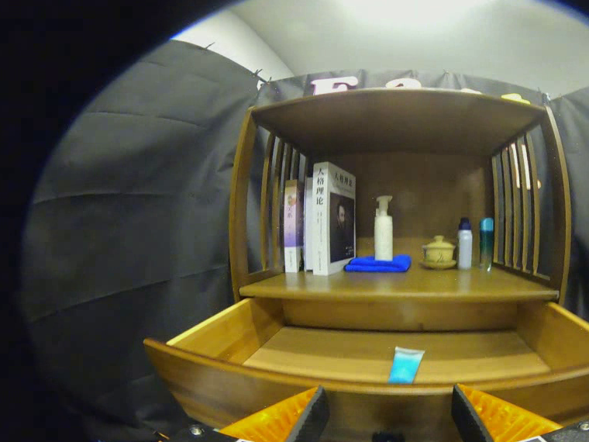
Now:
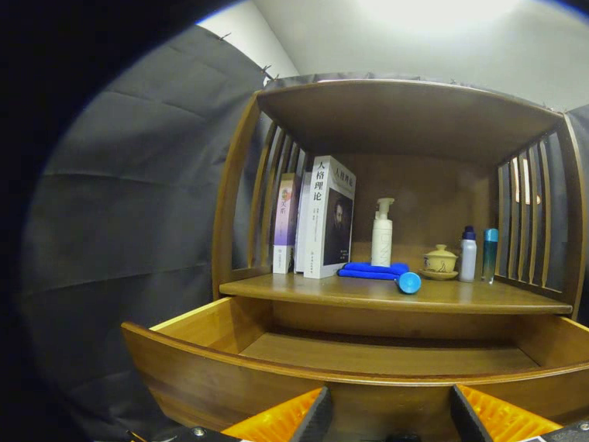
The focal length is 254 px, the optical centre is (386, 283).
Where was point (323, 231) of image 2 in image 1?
[328, 232]
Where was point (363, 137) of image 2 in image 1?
[358, 140]
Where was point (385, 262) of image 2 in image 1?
[388, 256]
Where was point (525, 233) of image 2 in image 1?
[517, 221]
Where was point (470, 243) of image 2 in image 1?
[466, 234]
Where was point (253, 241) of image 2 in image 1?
[265, 243]
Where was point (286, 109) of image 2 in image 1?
[282, 121]
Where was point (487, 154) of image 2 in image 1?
[479, 147]
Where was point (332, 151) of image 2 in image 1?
[331, 154]
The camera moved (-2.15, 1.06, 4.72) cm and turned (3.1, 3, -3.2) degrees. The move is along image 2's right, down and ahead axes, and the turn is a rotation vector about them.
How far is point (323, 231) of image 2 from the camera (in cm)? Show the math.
Same point in image 1: (328, 232)
Lens distortion: too large to triangulate
Depth: about 45.0 cm
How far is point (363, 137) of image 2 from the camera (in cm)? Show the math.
Same point in image 1: (358, 140)
Lens distortion: too large to triangulate
Depth: about 50.0 cm
